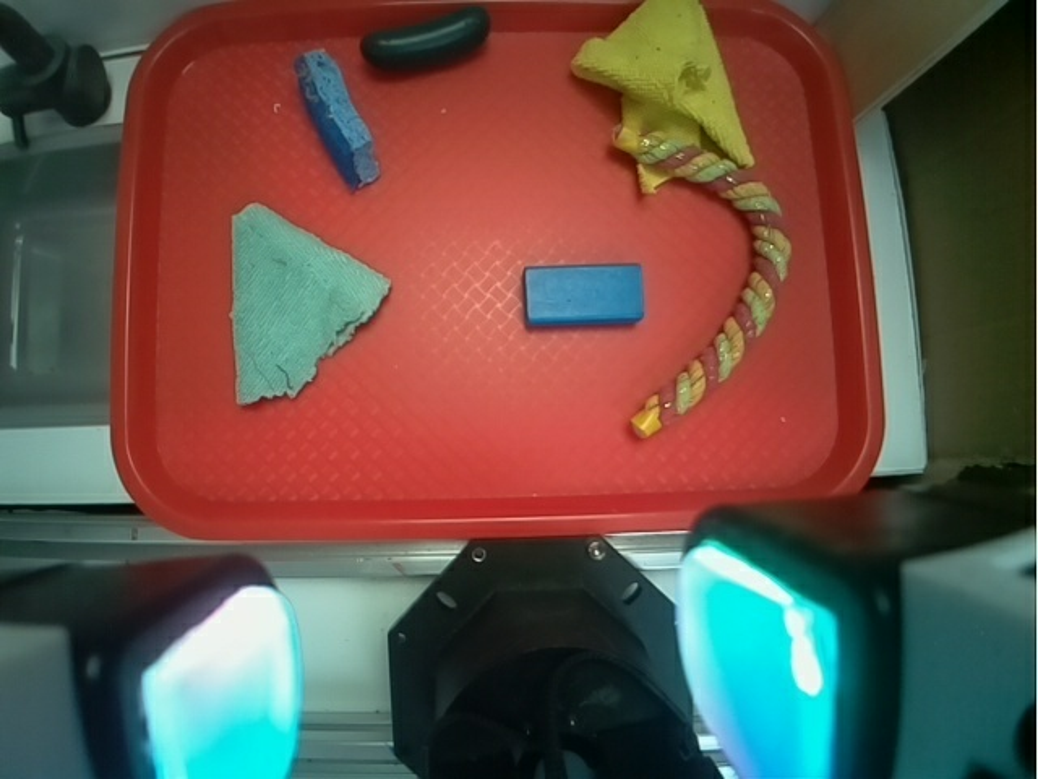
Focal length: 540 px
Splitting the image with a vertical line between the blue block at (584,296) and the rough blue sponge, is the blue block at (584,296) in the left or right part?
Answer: right
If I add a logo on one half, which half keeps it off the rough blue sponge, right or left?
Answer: right
